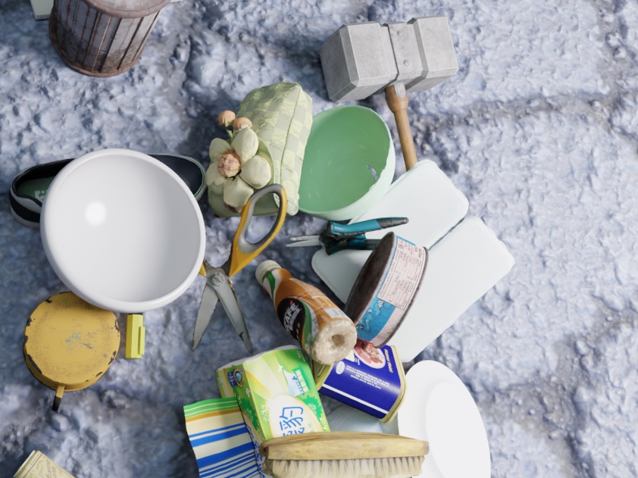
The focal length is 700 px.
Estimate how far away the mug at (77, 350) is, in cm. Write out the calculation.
Edges: (33, 375), (114, 314)
Real size: about 10.9 cm
Apparent size = sqrt((114 - 33)^2 + (375 - 314)^2) = 101 px
Distance from the camera = focal length * real size / apparent size = 700 * 10.9 / 101 = 75.5 cm
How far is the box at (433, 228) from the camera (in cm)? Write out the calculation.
Edges: (343, 302), (464, 195)
Real size: about 20.5 cm
Apparent size = sqrt((464 - 343)^2 + (302 - 195)^2) = 162 px
Distance from the camera = focal length * real size / apparent size = 700 * 20.5 / 162 = 88.6 cm
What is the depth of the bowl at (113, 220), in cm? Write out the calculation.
Edges: (40, 230), (205, 230)
Real size: about 17.5 cm
Apparent size = 205 - 40 = 165 px
Distance from the camera = focal length * real size / apparent size = 700 * 17.5 / 165 = 74.2 cm
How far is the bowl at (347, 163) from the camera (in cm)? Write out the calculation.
Edges: (347, 105), (347, 220)
Real size: about 14.4 cm
Apparent size = 220 - 105 = 115 px
Distance from the camera = focal length * real size / apparent size = 700 * 14.4 / 115 = 87.7 cm
